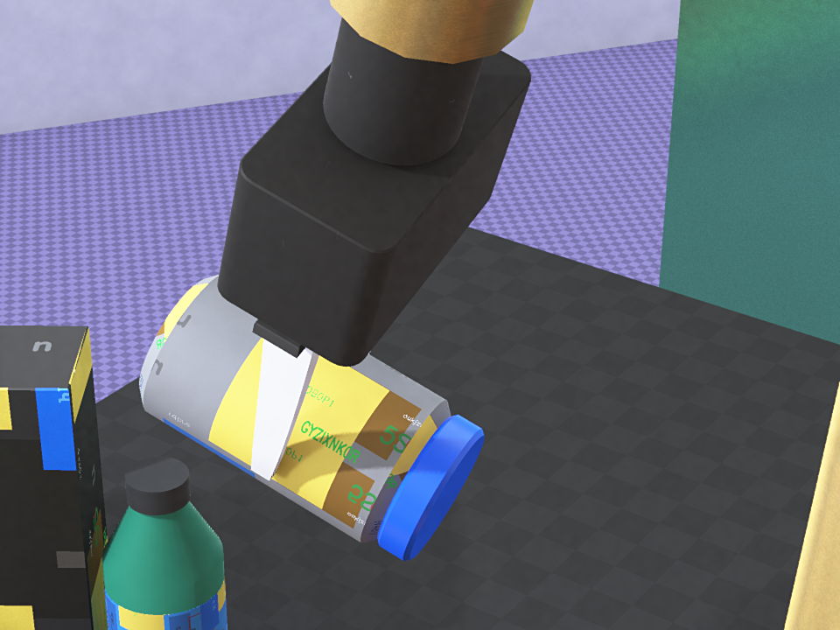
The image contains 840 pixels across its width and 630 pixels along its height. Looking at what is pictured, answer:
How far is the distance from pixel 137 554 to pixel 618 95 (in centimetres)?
293.0

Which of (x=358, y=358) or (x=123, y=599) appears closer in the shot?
(x=358, y=358)

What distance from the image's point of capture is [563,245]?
10.495 ft

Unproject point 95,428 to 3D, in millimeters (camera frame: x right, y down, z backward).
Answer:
(-158, 55, -950)

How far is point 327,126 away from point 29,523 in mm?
351

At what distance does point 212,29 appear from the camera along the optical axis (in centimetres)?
362.9

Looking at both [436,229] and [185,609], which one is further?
[185,609]

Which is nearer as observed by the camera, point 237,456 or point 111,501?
point 237,456

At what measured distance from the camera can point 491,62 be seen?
67.2cm

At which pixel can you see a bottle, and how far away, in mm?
(163,556), 913 mm

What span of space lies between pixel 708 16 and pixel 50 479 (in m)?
1.190

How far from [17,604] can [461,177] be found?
39.9 centimetres

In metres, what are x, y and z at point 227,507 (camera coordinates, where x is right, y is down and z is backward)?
(-0.114, 0.114, -1.152)

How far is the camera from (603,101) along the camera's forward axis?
3.723 m

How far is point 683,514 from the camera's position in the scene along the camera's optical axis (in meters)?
1.150

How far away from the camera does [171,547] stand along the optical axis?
0.914m

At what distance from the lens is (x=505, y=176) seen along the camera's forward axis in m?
3.430

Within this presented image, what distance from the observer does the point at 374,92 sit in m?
0.608
